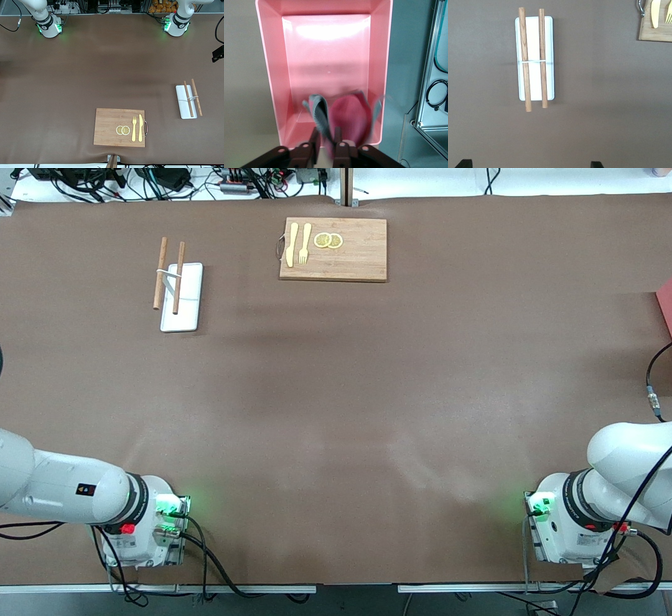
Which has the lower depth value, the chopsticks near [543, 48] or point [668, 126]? the chopsticks near [543, 48]
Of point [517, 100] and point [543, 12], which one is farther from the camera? point [517, 100]
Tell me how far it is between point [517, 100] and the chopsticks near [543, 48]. 7.9 in
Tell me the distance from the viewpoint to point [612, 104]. 24.6 in
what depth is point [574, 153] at 25.3 in
